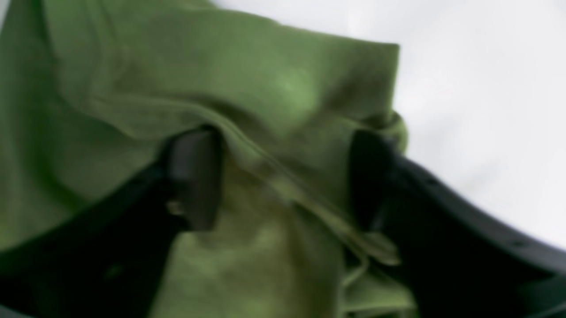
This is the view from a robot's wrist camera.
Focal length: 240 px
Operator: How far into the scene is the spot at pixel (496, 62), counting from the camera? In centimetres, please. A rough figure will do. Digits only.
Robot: 16
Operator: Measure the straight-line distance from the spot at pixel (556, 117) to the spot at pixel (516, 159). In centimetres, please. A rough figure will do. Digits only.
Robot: 4
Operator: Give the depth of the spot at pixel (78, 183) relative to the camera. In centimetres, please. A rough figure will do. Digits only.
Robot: 11
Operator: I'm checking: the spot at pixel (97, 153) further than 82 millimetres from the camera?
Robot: Yes
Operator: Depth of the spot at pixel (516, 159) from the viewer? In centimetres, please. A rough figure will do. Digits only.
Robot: 17
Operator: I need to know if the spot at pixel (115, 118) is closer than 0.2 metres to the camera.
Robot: Yes
